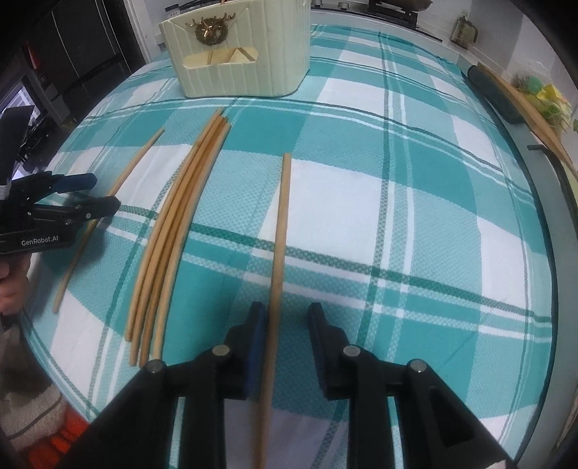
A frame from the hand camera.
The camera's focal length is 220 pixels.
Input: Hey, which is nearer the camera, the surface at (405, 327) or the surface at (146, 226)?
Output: surface at (405, 327)
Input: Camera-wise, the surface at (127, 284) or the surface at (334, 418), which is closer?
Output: surface at (334, 418)
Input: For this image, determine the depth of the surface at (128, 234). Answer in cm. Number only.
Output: 14.8
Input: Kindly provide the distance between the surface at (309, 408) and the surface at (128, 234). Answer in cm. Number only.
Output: 18.1
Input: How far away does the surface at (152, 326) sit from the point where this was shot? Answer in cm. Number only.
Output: 12.1
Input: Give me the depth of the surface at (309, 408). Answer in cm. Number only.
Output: 10.2
